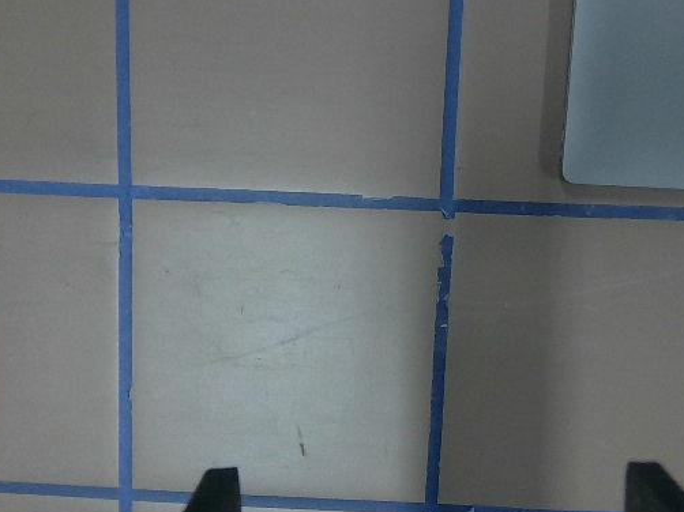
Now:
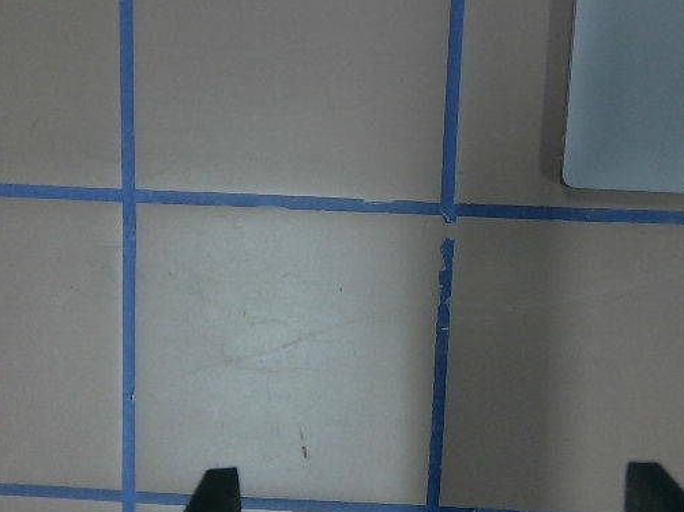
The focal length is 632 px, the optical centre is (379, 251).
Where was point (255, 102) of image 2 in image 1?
[253, 98]
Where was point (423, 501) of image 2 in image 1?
[421, 499]
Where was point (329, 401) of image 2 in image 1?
[327, 398]
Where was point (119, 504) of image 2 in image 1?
[115, 502]
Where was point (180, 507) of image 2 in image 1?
[179, 505]
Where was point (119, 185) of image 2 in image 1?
[115, 181]
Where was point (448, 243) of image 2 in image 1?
[447, 239]
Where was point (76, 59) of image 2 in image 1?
[72, 54]
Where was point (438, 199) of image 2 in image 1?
[436, 195]
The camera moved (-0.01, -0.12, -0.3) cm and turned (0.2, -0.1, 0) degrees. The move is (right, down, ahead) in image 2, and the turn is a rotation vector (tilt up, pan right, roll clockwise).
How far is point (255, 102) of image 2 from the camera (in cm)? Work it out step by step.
Match in image 1: (253, 98)
Lens distortion: small
With the camera's turn undone = (253, 98) rotated by (-0.2, 0.1, 0) degrees = (254, 100)
Disparity in y = 100 - 102 = -2 px, too small to triangulate
Depth by eye ~ 46.5 cm
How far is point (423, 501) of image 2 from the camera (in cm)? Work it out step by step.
Match in image 1: (421, 499)
Lens distortion: small
With the camera's turn undone = (421, 499) rotated by (-0.2, 0.1, 0) degrees = (422, 502)
Disparity in x = 422 - 423 = -1 px, too small to triangulate
Depth by eye ~ 50.0 cm
